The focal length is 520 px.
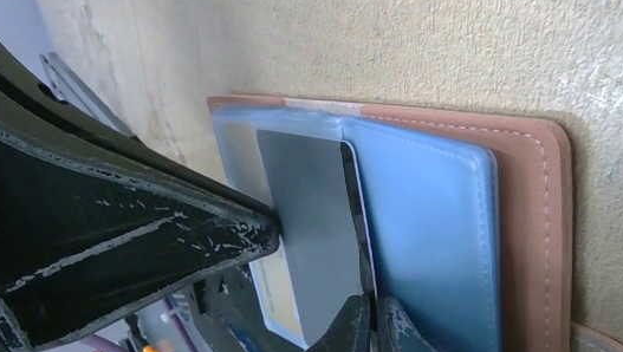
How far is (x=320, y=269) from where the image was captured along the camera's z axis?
6.56 inches

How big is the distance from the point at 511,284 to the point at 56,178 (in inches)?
4.90

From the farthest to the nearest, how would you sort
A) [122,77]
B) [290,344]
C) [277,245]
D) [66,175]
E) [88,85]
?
[88,85], [122,77], [290,344], [277,245], [66,175]

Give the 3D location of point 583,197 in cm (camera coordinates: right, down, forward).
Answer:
(4.8, 0.4, 8.4)

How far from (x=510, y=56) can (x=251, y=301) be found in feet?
0.687

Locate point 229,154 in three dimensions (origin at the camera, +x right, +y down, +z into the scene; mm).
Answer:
(-30, -8, 204)

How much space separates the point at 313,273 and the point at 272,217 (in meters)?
0.024

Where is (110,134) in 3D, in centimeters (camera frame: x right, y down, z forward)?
(-6.2, -1.3, 17.3)

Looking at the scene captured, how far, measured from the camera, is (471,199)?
0.097m

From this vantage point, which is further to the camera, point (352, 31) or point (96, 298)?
point (96, 298)

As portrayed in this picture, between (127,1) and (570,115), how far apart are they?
25.9cm

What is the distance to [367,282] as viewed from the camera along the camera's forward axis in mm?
141

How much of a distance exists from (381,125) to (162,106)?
20.7cm

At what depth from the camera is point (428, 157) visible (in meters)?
0.106

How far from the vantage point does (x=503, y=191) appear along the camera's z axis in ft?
0.312

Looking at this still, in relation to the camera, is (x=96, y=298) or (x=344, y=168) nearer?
(x=344, y=168)

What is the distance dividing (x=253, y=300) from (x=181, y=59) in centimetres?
12.0

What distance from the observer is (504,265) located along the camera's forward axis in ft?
0.327

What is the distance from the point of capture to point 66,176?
15.3 centimetres

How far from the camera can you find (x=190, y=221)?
0.552ft

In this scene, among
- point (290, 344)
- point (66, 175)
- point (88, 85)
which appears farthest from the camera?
point (88, 85)

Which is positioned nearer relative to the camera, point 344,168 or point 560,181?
point 560,181

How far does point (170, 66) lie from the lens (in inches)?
10.27
